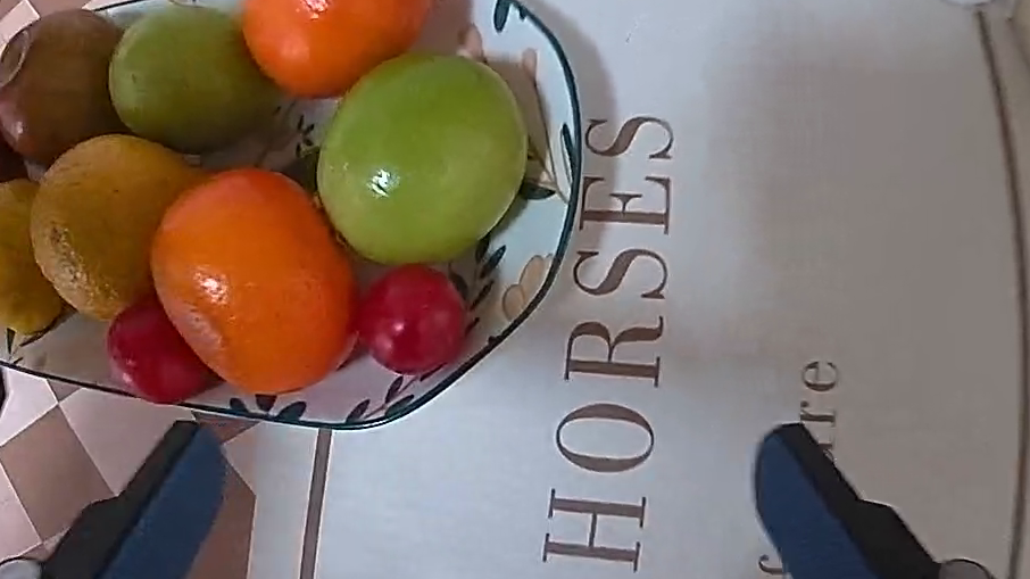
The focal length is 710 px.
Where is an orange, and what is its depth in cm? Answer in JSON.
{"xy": [248, 270], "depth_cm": 16.7}
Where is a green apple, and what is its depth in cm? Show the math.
Pixel: (424, 152)
Edges: (422, 55), (422, 262)
Span in pixels = 262 - 55 = 207 px
Actual span: about 5.5 cm
Distance from the camera = focal length * actual span / span in pixels = 710 * 5.5 / 207 = 18.9 cm
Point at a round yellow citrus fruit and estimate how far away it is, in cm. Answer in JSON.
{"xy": [102, 198], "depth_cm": 18.6}
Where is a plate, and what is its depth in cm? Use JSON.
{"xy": [475, 18], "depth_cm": 22.5}
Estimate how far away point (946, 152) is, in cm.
19.9
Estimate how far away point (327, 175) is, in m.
0.181
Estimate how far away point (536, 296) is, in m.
0.185
